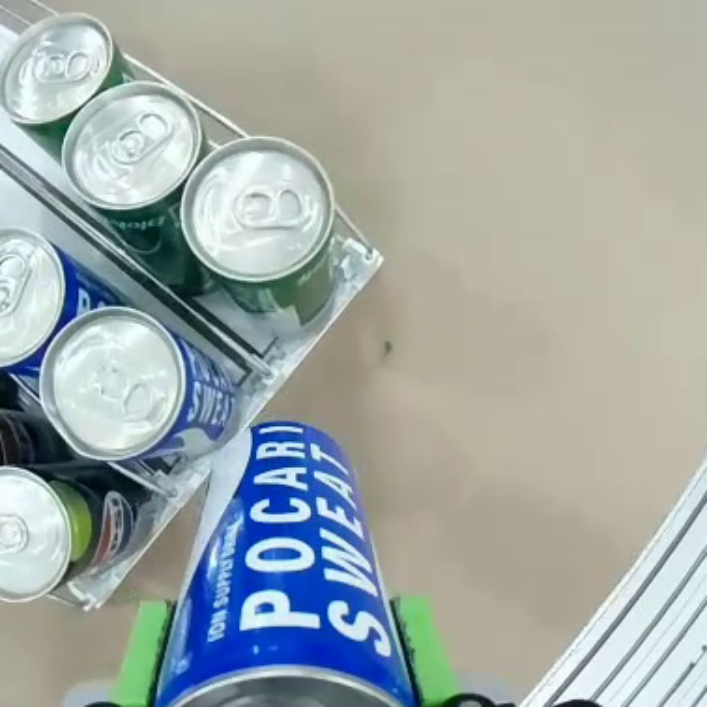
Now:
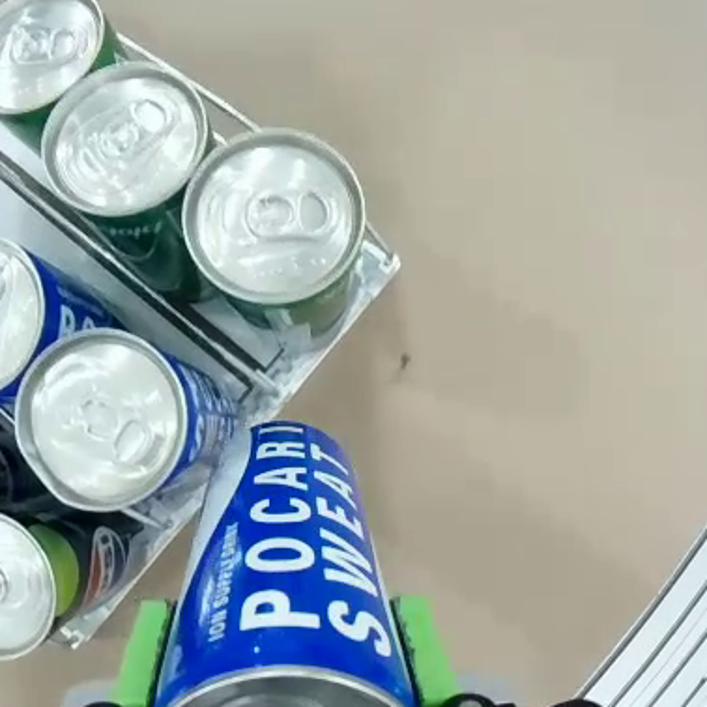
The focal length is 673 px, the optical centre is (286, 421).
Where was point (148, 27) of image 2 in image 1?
[155, 45]
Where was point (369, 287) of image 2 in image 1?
[355, 280]
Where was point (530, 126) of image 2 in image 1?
[505, 133]
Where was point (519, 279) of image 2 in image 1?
[494, 273]
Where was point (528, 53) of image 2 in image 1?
[504, 65]
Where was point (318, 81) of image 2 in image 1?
[310, 95]
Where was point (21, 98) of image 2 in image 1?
[42, 111]
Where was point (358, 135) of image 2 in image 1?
[346, 144]
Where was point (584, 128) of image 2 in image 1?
[556, 133]
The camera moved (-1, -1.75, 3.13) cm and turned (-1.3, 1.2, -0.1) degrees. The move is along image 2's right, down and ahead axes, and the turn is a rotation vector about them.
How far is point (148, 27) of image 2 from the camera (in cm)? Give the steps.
In image 1: (155, 45)
Lens distortion: too large to triangulate
Depth ≈ 33.1 cm
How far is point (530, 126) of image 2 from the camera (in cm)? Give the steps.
In image 1: (505, 133)
Lens distortion: too large to triangulate
Depth ≈ 32.1 cm
